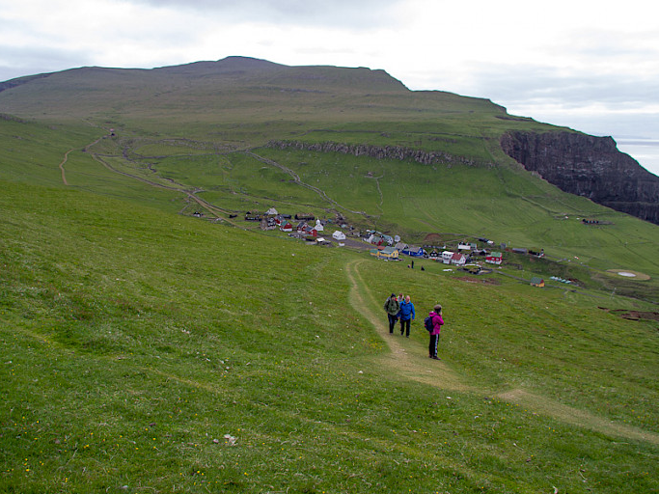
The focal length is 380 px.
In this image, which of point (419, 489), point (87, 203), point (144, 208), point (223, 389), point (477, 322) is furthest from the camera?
point (144, 208)

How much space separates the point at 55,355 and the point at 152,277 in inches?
590

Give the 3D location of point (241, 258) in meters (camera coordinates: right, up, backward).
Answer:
(-10.97, -1.43, -47.23)

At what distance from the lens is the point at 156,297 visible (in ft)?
84.8

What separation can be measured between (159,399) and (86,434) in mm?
2932

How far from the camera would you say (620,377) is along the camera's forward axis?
30781mm

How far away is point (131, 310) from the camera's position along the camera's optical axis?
22569 millimetres

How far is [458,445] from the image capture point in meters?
14.9

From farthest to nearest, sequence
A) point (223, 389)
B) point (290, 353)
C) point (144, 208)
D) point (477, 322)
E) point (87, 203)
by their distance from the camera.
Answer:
point (144, 208), point (87, 203), point (477, 322), point (290, 353), point (223, 389)

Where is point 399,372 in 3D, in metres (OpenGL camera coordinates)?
(4.11, -7.42, -22.70)

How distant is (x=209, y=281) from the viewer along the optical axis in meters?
34.3

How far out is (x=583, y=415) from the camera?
65.8 feet

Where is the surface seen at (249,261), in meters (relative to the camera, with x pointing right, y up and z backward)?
(-9.72, -1.86, -45.91)

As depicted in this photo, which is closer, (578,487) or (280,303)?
(578,487)

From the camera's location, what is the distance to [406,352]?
1083 inches

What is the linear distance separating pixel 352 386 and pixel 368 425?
357cm

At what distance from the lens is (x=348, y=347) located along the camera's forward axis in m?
26.2

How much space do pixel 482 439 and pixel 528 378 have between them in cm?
1190

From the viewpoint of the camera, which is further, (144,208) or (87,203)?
(144,208)

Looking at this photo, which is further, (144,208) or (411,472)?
(144,208)

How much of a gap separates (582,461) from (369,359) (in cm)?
1210

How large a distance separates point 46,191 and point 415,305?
5748 cm

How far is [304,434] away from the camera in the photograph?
1402 centimetres
